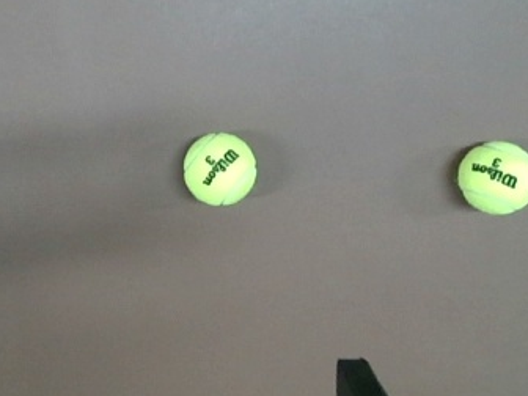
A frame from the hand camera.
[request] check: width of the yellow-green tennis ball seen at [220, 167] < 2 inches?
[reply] no
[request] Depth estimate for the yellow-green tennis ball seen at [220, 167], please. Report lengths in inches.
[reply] about 21.5 inches
